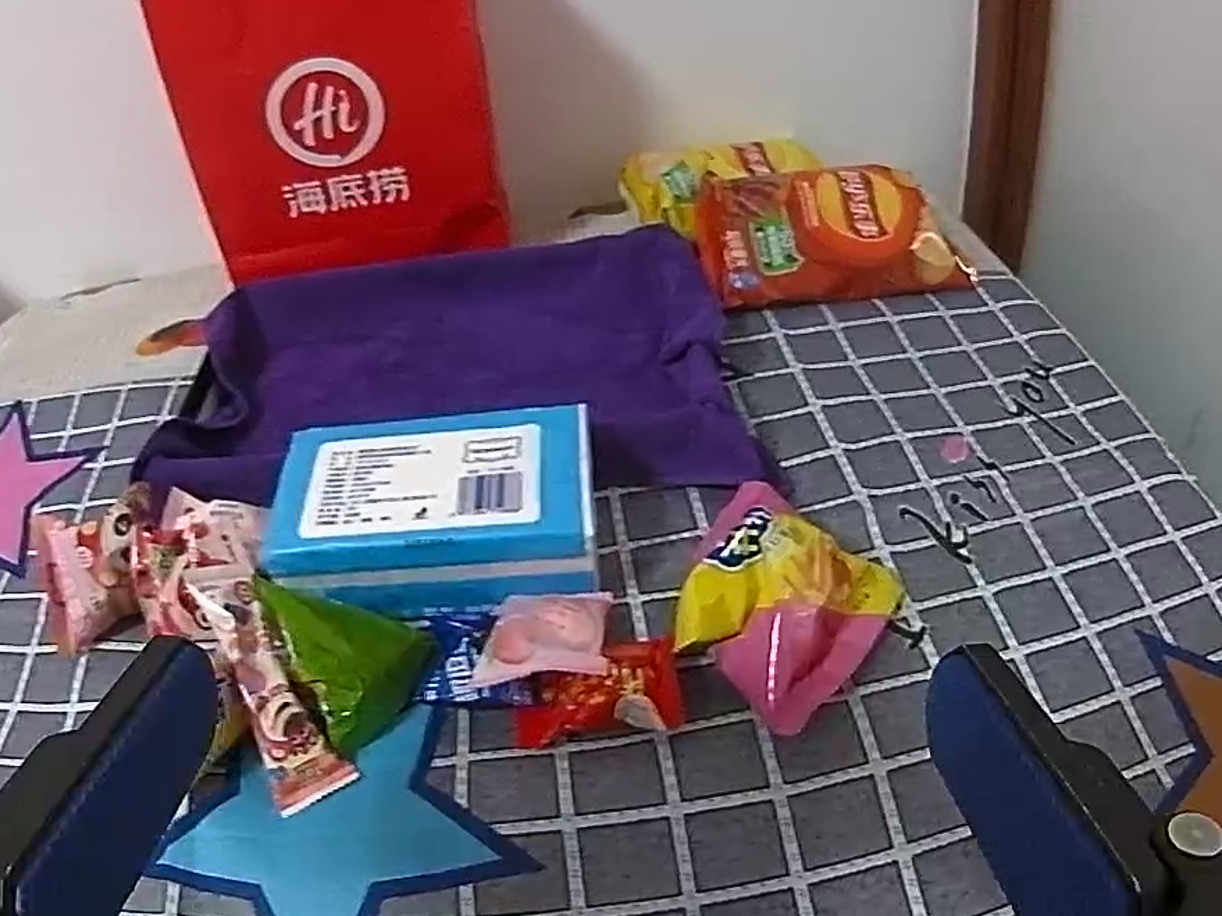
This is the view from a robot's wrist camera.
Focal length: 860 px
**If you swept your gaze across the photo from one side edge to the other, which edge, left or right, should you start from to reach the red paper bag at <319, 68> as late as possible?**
Right

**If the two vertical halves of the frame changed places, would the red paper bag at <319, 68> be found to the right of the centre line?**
Yes

